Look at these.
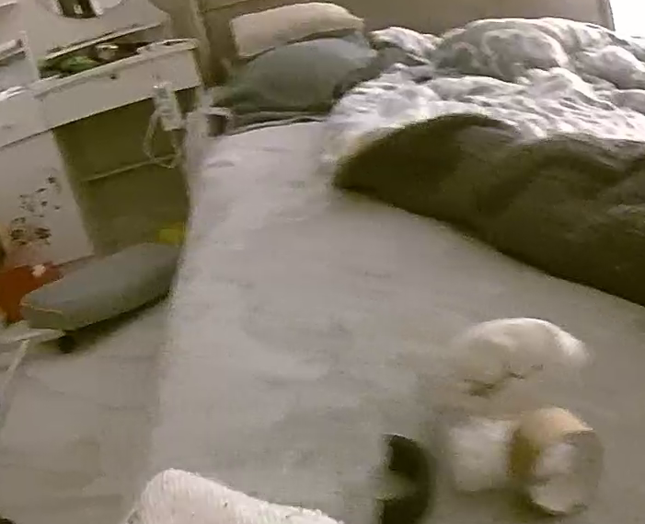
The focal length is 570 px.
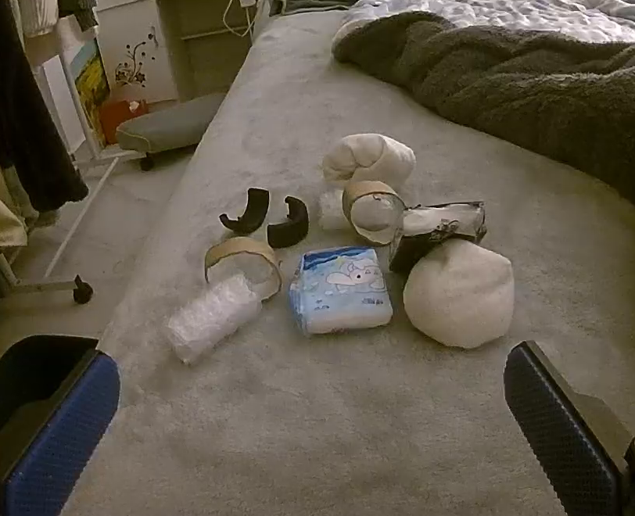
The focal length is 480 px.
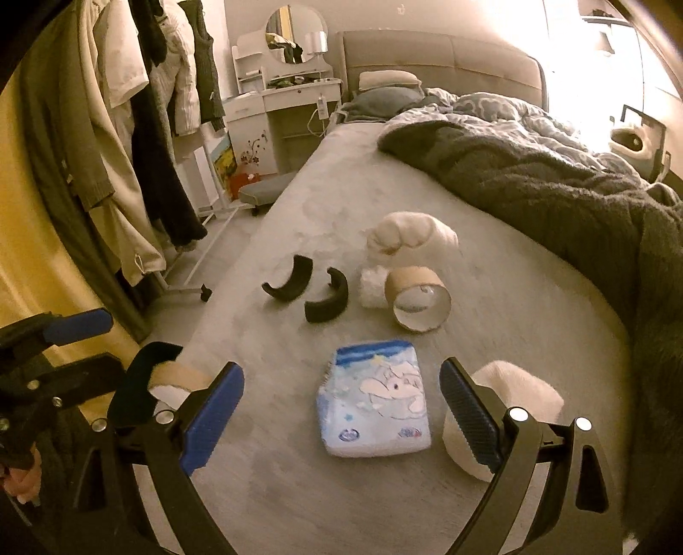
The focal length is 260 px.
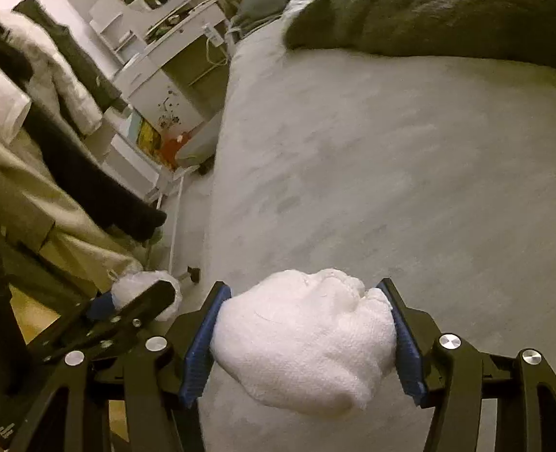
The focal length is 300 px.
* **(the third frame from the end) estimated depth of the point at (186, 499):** 0.2 metres
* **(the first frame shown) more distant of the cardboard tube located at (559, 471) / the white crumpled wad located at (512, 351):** The white crumpled wad
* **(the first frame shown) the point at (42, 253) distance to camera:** 1.7 metres
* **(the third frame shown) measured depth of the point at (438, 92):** 1.1 metres
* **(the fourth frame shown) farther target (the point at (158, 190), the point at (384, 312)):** The point at (158, 190)
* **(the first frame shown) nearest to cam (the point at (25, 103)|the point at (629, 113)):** The point at (629, 113)
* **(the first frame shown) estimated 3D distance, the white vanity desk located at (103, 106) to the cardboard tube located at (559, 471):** 1.6 metres
